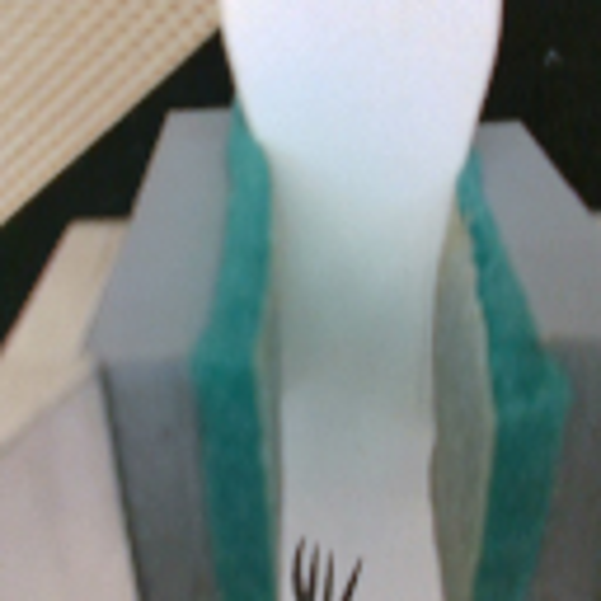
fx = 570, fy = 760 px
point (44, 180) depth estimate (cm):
12.1
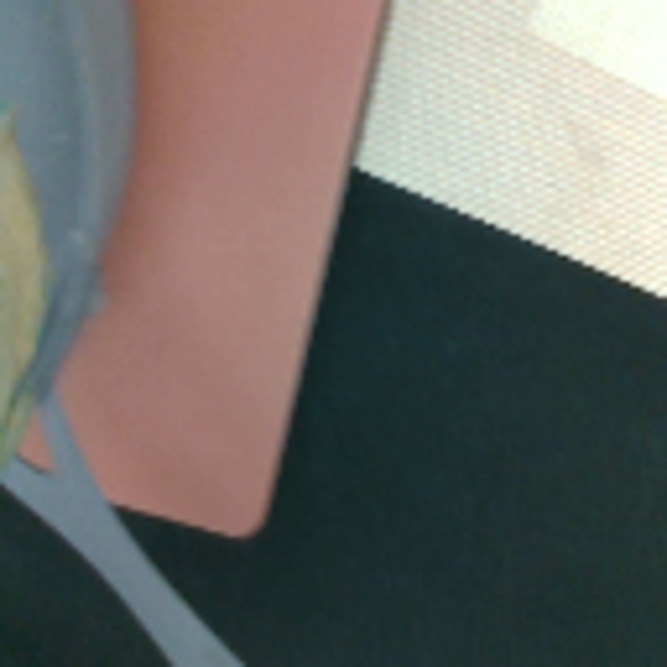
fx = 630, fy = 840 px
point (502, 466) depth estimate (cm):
24.7
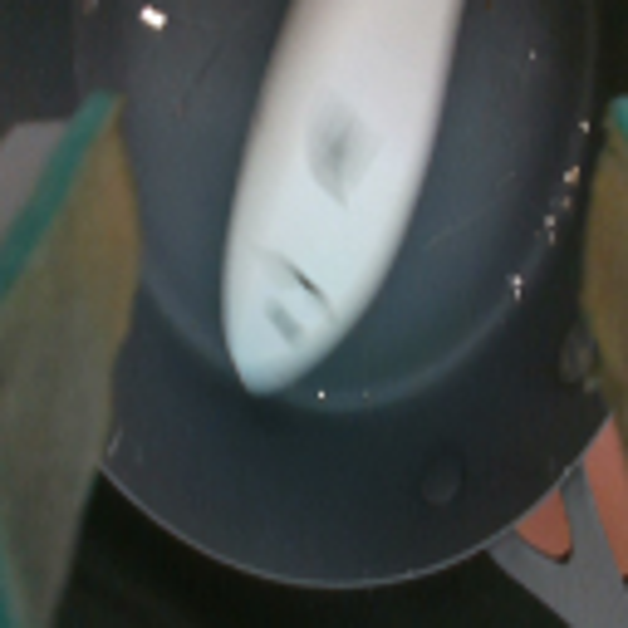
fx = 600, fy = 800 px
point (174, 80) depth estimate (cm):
16.8
